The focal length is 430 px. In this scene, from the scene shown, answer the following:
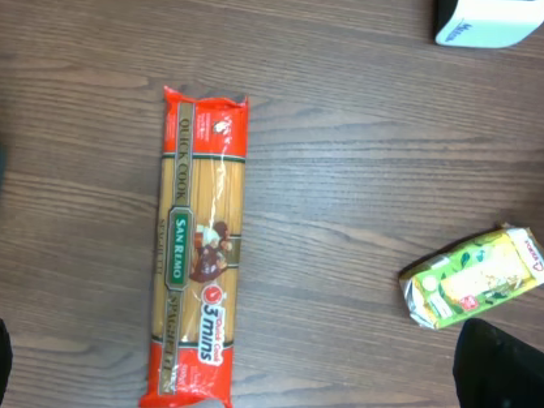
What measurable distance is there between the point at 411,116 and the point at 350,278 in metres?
0.184

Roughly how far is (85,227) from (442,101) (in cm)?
40.2

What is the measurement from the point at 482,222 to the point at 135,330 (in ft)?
1.255

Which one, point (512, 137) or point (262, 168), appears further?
point (512, 137)

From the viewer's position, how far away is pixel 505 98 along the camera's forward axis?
481 millimetres

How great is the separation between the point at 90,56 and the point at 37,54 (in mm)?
57

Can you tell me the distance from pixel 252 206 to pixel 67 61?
24.8cm

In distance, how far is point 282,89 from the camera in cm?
45.0

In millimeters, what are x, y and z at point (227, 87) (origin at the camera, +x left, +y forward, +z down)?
(48, 443, -123)

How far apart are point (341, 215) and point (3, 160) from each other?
1.165 feet

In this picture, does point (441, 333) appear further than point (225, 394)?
Yes

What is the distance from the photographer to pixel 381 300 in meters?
0.459

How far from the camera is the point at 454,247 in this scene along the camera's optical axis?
47.0cm

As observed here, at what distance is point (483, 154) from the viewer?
18.76 inches

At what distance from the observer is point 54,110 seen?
419 millimetres

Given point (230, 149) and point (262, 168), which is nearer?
point (230, 149)

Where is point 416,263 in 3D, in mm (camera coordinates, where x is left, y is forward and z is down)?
(-151, 465, 63)

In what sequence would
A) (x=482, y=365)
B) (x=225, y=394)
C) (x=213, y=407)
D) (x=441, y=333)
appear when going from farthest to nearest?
1. (x=441, y=333)
2. (x=213, y=407)
3. (x=225, y=394)
4. (x=482, y=365)

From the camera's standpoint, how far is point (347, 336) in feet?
1.490

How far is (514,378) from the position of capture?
0.273 ft

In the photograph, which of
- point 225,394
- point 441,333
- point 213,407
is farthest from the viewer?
point 441,333

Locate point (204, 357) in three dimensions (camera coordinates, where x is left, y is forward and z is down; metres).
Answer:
(0.064, 0.394, 0.144)

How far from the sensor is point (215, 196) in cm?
40.4
